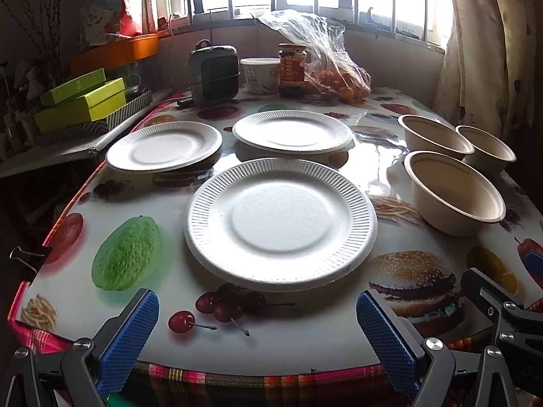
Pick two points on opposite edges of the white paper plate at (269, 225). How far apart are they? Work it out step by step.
Physical size ≈ 16.8 cm
Edges: (185, 224), (377, 224)
Apparent size = 377 − 185 = 192 px
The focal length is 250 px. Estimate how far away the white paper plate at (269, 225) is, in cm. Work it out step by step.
Depth = focal length × physical size / apparent size = 250 × 16.8 / 192 = 21.9 cm
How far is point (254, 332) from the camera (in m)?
0.152
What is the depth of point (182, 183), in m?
0.283
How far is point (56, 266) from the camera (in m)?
0.194
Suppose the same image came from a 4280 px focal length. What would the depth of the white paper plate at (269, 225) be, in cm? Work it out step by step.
Depth = focal length × physical size / apparent size = 4280 × 16.8 / 192 = 374.5 cm
